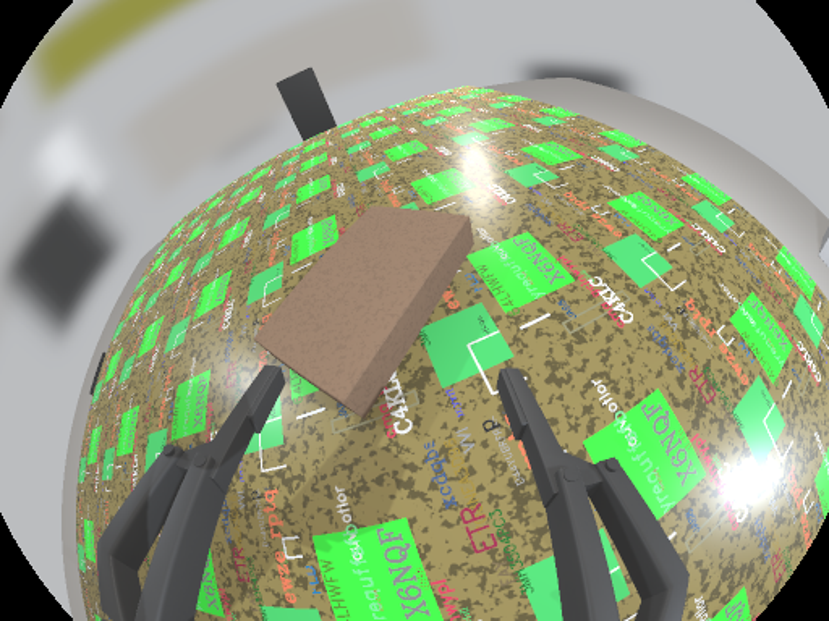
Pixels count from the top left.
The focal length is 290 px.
Operator: does the tool need to go right to center on the box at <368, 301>
Yes or no?
Robot: no
Operator: Distance, please: fingertips to the spot at <420, 463>. Report lengths in mm.
Robot: 70mm
Operator: Where does the spot at <497, 141> sit relative to the end effector, in its frame, along all three axes? Report lengths in mm.
Robot: right by 141mm, up by 145mm, forward by 360mm
Operator: To get my fingers lined up with the spot at <698, 329>, which way and how far do I move sideways? Report lengths in mm.
Robot: right by 218mm
Operator: In the wrist image, what vertical offset does the spot at <698, 329> have from the end effector's pointing axis? Report lengths in mm.
Robot: up by 2mm
